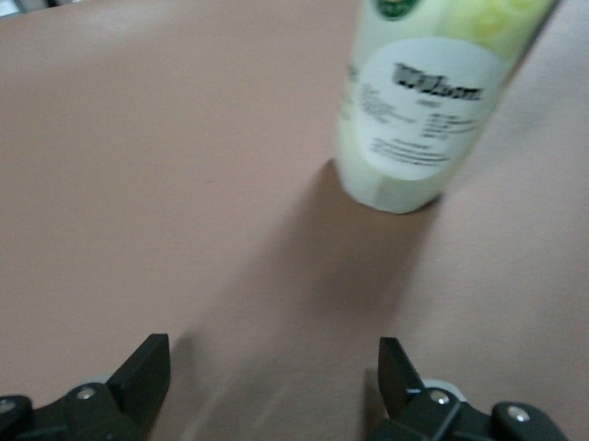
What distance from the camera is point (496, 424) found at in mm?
97

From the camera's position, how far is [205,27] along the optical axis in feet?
1.03

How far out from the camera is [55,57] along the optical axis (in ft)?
0.89

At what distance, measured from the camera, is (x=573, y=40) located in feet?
1.13

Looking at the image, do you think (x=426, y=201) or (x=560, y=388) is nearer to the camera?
(x=560, y=388)

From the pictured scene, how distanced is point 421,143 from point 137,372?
0.14 m

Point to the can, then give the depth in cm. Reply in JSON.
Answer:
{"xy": [424, 110], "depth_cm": 14.4}

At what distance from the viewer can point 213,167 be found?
0.714 feet

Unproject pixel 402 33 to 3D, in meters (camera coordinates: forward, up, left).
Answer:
(0.128, 0.069, -0.038)

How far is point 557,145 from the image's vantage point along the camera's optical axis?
0.815 ft

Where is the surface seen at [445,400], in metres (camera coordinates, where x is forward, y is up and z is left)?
(0.103, -0.051, -0.043)

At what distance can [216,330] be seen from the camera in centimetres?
15.9

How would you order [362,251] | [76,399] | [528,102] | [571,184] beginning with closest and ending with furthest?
[76,399]
[362,251]
[571,184]
[528,102]

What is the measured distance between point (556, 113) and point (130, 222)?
0.31 metres

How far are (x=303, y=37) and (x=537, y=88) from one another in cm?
20.2

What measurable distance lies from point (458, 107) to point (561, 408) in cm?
13.0

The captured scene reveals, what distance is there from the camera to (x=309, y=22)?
0.33 meters

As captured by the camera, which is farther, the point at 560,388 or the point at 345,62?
the point at 345,62
